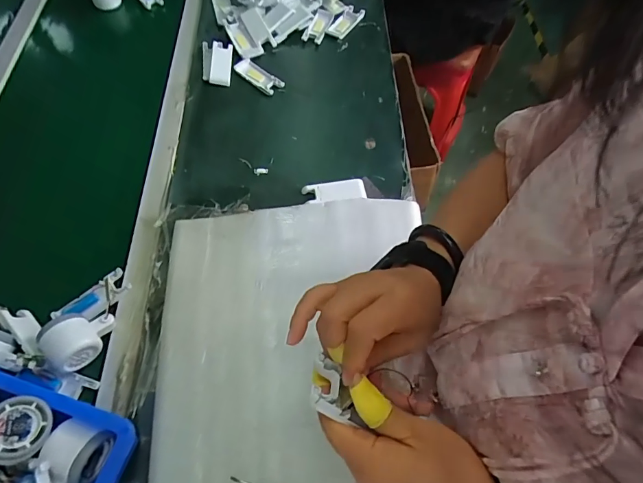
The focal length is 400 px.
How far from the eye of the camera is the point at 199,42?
793mm

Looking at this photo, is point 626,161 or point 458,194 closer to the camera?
point 626,161

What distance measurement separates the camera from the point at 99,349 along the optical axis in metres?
0.53

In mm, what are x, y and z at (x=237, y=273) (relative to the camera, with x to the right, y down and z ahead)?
(-121, 46, 585)

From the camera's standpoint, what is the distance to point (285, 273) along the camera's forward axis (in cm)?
59.3

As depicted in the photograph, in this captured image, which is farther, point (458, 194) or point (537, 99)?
point (537, 99)

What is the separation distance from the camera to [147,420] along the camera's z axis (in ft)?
1.65

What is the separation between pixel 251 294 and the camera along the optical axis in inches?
22.62

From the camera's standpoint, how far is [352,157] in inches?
30.42

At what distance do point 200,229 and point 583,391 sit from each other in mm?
528

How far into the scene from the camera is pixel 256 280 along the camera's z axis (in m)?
0.58

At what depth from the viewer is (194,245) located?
604 millimetres

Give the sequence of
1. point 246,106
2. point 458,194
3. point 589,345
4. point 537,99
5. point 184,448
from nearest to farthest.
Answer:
1. point 589,345
2. point 458,194
3. point 184,448
4. point 246,106
5. point 537,99

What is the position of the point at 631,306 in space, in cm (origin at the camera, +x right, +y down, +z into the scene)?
(15.5, 3.3, 20.0)

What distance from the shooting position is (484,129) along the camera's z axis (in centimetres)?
156.1

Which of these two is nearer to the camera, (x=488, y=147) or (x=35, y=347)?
(x=35, y=347)

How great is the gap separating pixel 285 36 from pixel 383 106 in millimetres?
252

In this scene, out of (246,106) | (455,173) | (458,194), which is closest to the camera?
(458,194)

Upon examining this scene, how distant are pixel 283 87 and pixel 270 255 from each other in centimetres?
35.5

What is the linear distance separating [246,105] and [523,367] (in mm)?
657

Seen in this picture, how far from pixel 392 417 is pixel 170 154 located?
0.58m

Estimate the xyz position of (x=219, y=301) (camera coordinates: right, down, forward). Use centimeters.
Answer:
(-14.2, 8.4, 56.3)

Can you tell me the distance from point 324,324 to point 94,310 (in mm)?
413
